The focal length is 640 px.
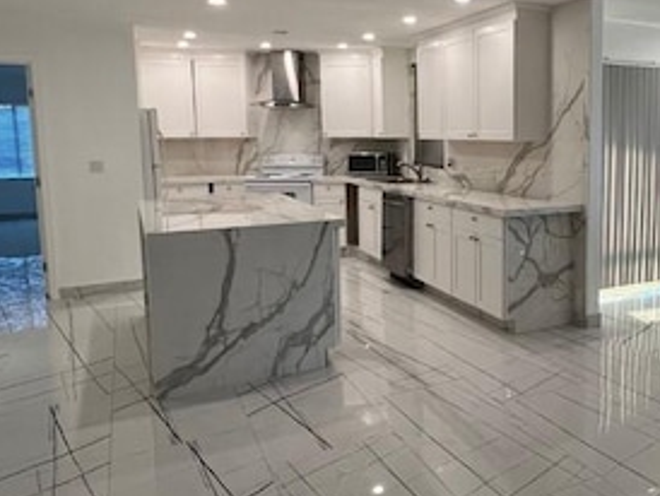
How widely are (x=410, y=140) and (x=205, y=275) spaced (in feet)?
12.7

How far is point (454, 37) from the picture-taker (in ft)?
18.1

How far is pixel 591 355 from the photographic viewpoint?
13.3ft

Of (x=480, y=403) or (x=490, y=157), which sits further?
(x=490, y=157)

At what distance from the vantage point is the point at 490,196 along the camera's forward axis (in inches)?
210

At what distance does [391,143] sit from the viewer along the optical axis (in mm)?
7720

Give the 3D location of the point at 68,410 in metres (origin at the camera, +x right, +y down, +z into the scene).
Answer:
(-1.31, 0.85, 3.92)

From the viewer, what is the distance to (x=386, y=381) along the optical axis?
3908 millimetres

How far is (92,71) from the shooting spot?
20.1 feet

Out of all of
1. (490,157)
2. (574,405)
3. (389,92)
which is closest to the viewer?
(574,405)

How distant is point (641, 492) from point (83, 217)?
5276mm

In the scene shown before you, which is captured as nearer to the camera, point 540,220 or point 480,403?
point 480,403

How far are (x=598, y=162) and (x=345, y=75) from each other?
3.65 meters

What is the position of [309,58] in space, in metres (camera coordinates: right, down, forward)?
(-0.16, -2.23, 7.58)

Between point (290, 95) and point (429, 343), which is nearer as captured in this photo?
point (429, 343)

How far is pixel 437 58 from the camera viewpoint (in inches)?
231

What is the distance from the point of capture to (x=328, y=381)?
400 cm

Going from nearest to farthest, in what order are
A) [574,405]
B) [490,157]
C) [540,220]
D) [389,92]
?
1. [574,405]
2. [540,220]
3. [490,157]
4. [389,92]

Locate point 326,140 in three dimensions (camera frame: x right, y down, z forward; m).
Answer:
(0.04, -1.32, 7.89)

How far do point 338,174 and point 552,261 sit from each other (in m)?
3.66

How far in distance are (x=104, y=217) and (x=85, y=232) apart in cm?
19

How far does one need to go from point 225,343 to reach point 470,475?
1754mm

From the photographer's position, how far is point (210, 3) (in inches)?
198
